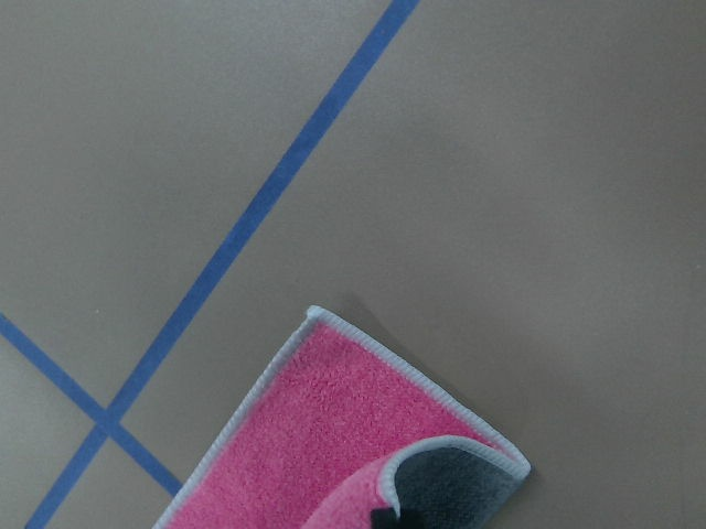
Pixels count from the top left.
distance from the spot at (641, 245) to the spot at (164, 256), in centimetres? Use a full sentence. As the crow flies, the spot at (641, 245) to the spot at (164, 256) is 22.1 centimetres.
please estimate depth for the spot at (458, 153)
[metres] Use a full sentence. In camera coordinates, the spot at (458, 153) has a depth of 0.224 metres.
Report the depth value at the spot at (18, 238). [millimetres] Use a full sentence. The range from the camera to the spot at (18, 238) is 282 millimetres.
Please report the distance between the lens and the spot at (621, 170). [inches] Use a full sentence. The spot at (621, 170) lies at roughly 8.2 inches from the camera.
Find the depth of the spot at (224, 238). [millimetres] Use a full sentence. In this image, the depth of the spot at (224, 238) is roughly 252 millimetres.
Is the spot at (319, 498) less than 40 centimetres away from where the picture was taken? yep
